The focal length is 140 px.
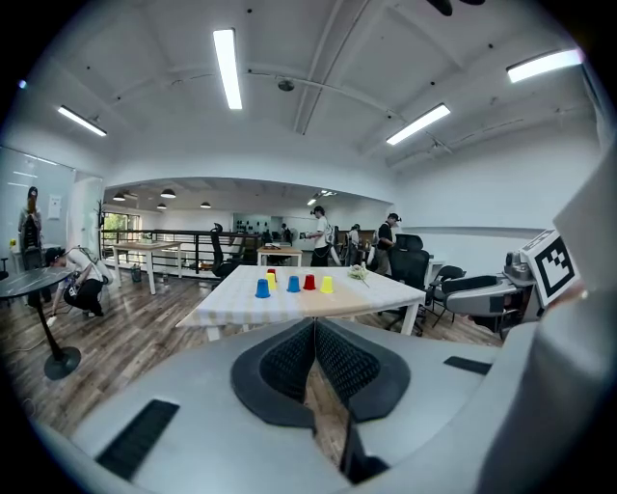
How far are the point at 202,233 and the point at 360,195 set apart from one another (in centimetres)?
354.3

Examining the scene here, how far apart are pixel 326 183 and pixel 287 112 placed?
1727 mm

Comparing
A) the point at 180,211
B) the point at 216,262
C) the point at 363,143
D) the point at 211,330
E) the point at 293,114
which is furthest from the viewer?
the point at 180,211

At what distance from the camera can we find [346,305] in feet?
2.02

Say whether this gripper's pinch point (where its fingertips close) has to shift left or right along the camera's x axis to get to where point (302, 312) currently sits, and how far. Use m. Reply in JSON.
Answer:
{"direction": "left", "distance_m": 0.044}

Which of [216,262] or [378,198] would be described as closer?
[216,262]

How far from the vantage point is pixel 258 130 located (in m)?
2.56

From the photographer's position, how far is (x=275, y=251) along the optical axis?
250.1cm

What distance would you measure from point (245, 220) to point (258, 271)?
4629 millimetres

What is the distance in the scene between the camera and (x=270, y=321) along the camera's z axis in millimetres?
520

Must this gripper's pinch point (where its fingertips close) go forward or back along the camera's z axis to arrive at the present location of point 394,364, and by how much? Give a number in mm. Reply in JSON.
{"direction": "back", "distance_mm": 60}

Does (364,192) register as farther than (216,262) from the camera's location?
Yes

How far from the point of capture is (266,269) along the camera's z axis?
45.20 inches

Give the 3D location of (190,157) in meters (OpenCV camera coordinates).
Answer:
(-2.556, -1.907, 2.264)

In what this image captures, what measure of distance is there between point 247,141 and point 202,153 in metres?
0.98

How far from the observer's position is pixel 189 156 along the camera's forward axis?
7.394 ft

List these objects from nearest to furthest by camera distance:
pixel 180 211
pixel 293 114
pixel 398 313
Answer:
pixel 398 313, pixel 293 114, pixel 180 211

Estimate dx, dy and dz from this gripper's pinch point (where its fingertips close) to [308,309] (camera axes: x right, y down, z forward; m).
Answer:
(-0.017, 0.198, 0.459)

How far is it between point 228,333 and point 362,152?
13.933 feet

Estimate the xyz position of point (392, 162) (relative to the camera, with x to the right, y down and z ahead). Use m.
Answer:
(2.136, -2.236, 3.216)

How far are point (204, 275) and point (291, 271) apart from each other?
2.58m

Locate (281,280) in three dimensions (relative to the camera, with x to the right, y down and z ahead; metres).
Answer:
(-0.196, 0.211, 0.921)

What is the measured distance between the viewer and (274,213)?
5.26m

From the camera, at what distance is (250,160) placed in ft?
8.60

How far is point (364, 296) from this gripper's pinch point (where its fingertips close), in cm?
69.4

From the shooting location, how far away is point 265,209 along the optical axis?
5.17 metres

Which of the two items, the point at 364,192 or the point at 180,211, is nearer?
the point at 364,192
